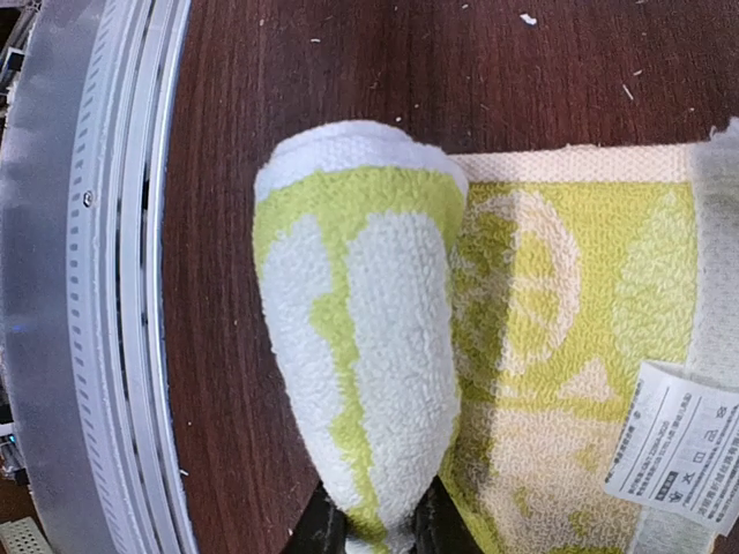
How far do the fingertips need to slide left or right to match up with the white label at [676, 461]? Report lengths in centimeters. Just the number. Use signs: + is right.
+6.2
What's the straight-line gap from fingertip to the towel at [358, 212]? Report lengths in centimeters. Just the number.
7.1
